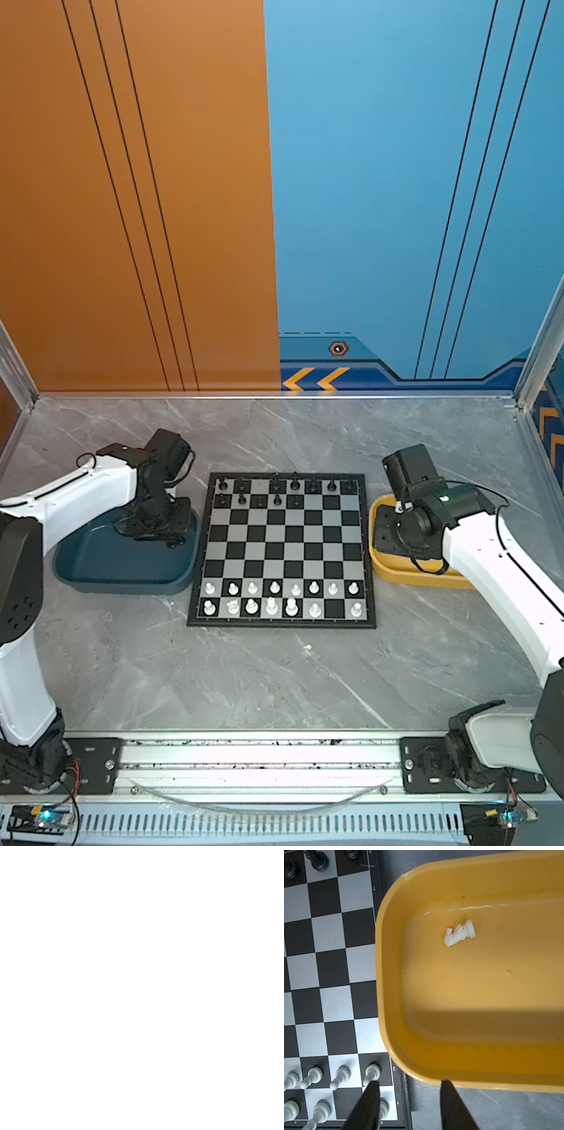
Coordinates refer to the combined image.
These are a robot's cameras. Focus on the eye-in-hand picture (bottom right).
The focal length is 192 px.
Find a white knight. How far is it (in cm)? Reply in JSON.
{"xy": [459, 932], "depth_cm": 19.5}
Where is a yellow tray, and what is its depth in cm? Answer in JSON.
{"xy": [527, 1082], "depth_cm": 14.4}
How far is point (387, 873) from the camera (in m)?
0.216
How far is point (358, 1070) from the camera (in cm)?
21.1
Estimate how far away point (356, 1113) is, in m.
0.071
